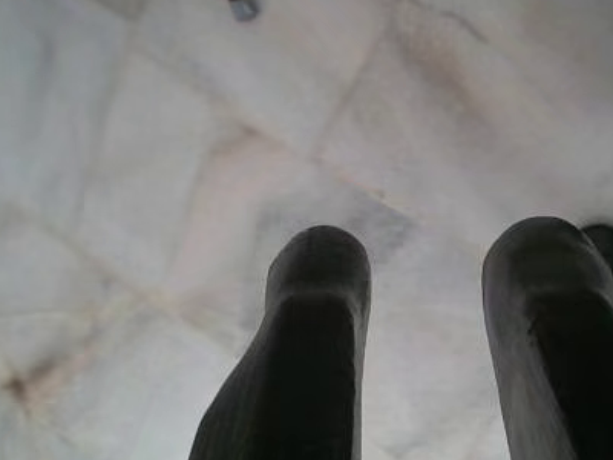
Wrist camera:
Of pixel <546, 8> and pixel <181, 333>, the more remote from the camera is pixel <181, 333>.
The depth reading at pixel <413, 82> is 61.6 centimetres.
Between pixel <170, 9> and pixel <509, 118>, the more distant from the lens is pixel <170, 9>.
